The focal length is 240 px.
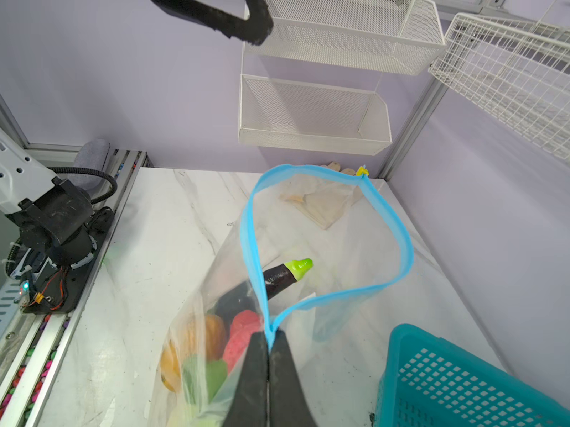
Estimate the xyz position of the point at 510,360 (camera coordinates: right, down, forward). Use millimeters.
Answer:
(402, 247, 476)

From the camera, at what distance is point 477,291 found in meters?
0.535

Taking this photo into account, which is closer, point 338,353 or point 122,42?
point 338,353

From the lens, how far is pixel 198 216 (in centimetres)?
52.5

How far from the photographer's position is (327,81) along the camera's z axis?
555 mm

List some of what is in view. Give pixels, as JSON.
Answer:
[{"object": "zipper", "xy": [247, 240]}]

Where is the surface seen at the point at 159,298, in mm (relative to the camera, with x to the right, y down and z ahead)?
(-216, 135, 397)

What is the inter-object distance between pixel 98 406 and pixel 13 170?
0.301 metres

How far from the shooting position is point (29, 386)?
292 millimetres

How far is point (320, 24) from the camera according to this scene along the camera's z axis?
34.8cm

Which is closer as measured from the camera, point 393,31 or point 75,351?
point 75,351

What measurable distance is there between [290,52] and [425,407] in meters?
0.561

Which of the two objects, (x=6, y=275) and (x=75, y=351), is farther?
(x=6, y=275)

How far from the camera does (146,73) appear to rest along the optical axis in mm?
499

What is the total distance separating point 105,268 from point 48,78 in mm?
421

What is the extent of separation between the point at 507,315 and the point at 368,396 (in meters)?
0.313

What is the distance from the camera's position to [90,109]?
528 mm

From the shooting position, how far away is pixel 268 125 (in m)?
0.586
